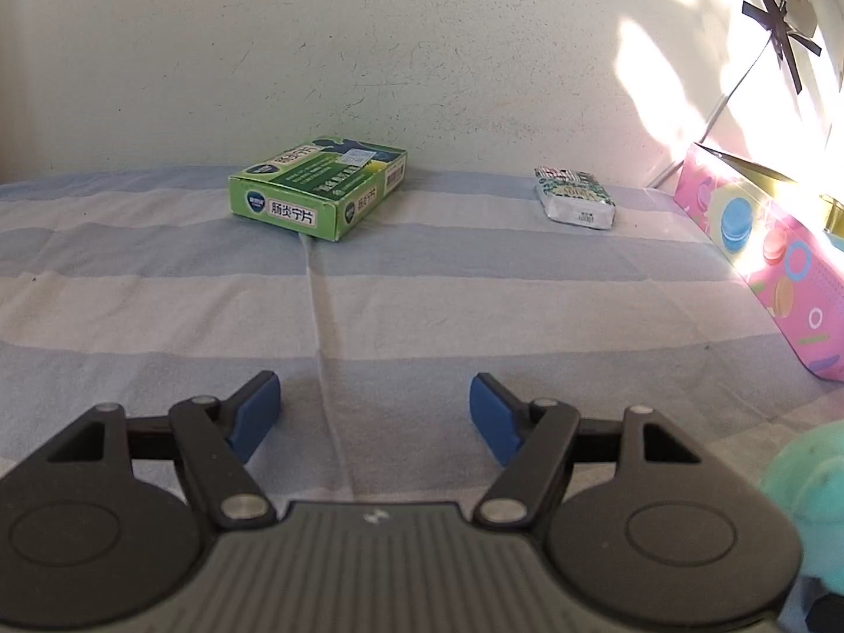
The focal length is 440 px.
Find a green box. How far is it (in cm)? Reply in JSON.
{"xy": [320, 189], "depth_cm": 25.1}
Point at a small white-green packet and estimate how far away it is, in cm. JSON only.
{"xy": [577, 194], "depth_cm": 29.9}
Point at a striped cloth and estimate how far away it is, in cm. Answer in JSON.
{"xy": [149, 312], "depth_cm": 19.4}
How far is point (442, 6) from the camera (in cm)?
30.6
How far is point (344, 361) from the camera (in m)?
0.179
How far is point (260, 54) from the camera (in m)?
0.315
